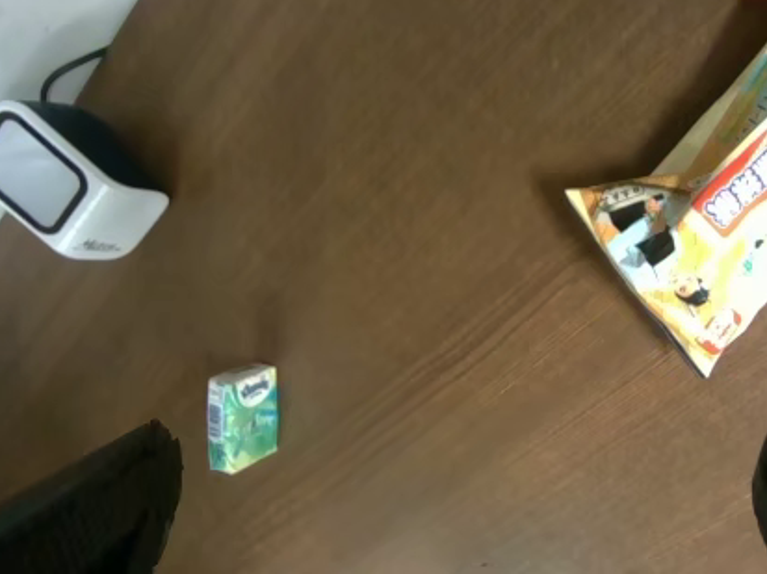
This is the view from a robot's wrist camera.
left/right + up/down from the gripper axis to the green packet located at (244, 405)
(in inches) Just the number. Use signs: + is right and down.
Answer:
-6.9, 9.6
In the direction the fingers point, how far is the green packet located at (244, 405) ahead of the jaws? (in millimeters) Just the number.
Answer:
301
